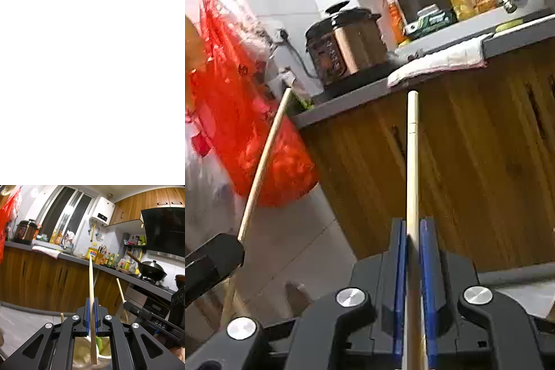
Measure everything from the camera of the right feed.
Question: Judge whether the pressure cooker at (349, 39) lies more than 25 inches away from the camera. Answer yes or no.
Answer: yes

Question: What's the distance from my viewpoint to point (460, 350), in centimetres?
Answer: 6.6 centimetres

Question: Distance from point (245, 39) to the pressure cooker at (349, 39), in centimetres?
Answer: 36.1 centimetres

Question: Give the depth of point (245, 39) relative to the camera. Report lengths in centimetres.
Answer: 88.4 centimetres

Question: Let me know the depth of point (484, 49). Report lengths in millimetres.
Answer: 770 millimetres

